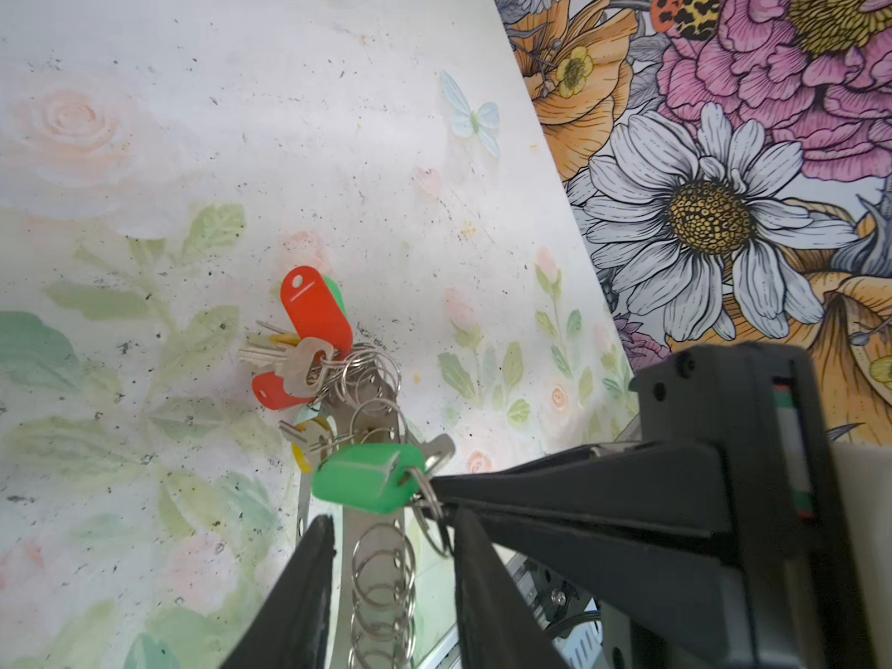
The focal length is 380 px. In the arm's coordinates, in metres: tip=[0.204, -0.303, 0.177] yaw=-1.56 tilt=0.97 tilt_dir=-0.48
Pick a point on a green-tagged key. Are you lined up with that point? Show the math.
Green-tagged key: pixel (354, 491)
Spot straight below the gripper: (232, 501)
Error right in the picture ≈ 0.003 m
Error up in the picture ≈ 0.010 m
Picture right, in the arm's axes = (cos(yaw), sin(yaw)) = (cos(-1.56), sin(-1.56)) = (0.011, -1.000)
Picture up, in the arm's axes = (-sin(yaw), cos(yaw)) = (1.000, 0.011)
Move = error right · picture right + error up · picture up = 0.003 · (0.011, -1.000) + 0.010 · (1.000, 0.011) = (0.010, -0.003) m
New position = tip + move = (0.204, -0.303) + (0.010, -0.003) = (0.214, -0.306) m
Length of the move = √(0.010² + (-0.003)²) = 0.010 m
Lined up (within 0.02 m)? 0.010 < 0.02, so yes
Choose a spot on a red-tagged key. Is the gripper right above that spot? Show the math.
Red-tagged key: pixel (269, 391)
Spot straight below the gripper: (232, 501)
Error right in the picture ≈ 0.012 m
Error up in the picture ≈ 0.060 m
Picture right, in the arm's axes = (cos(yaw), sin(yaw)) = (cos(-1.56), sin(-1.56)) = (0.011, -1.000)
Picture up, in the arm's axes = (-sin(yaw), cos(yaw)) = (1.000, 0.011)
Move = error right · picture right + error up · picture up = 0.012 · (0.011, -1.000) + 0.060 · (1.000, 0.011) = (0.060, -0.011) m
New position = tip + move = (0.204, -0.303) + (0.060, -0.011) = (0.264, -0.314) m
Length of the move = √(0.060² + (-0.011)²) = 0.061 m
Lined up (within 0.02 m)? 0.061 ≥ 0.02, so no
